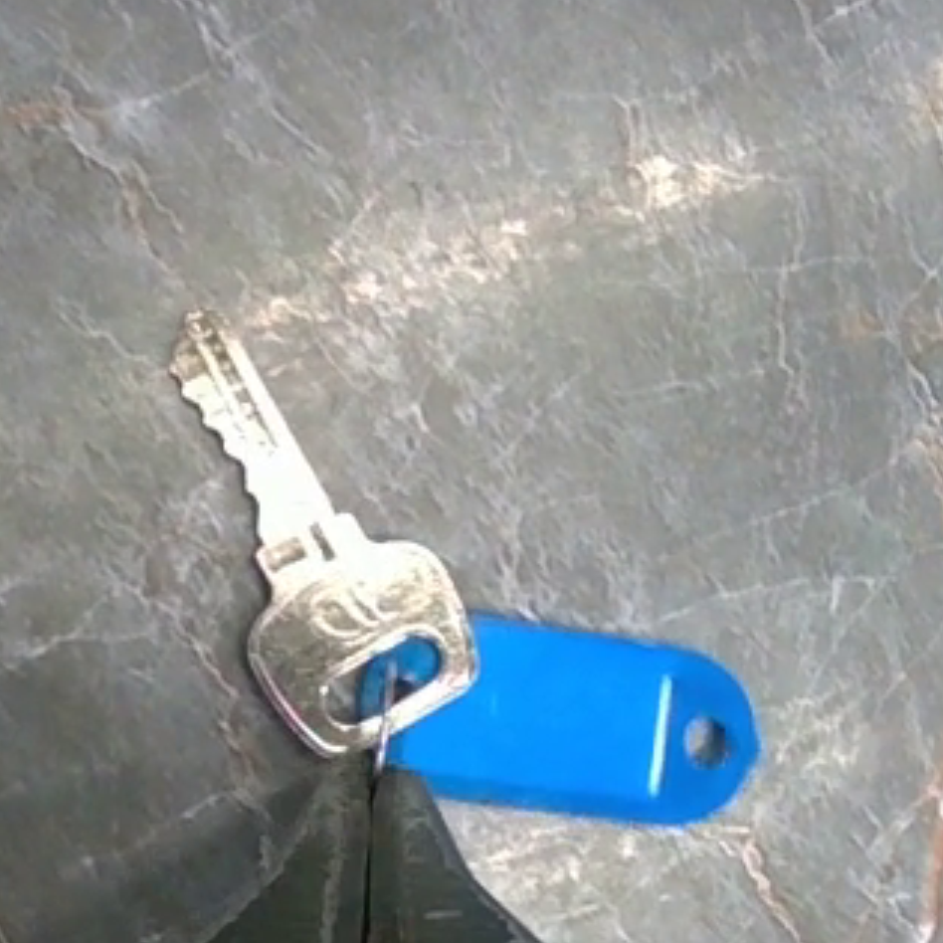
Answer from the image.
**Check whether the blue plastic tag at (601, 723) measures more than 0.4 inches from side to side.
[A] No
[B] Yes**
B

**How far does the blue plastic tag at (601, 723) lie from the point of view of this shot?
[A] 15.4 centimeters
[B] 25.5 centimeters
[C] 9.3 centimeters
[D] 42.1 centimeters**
A

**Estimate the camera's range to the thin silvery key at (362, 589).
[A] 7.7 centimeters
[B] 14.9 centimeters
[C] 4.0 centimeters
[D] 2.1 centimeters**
B

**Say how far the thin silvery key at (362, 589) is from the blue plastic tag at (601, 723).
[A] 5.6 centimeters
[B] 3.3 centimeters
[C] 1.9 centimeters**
B

